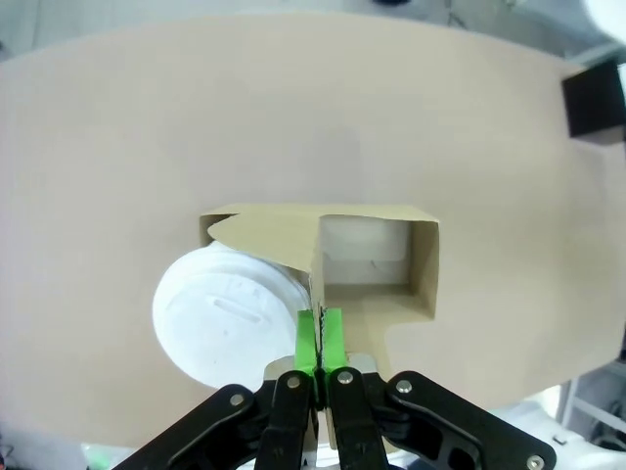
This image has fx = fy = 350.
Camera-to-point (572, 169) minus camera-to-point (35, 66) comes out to 13.1 centimetres.
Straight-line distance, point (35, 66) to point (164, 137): 27.5 centimetres.
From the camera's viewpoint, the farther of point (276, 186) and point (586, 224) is point (586, 224).
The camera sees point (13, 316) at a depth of 37.2 centimetres.
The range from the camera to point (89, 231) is 39.4 centimetres.
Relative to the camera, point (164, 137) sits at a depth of 40.8 centimetres.
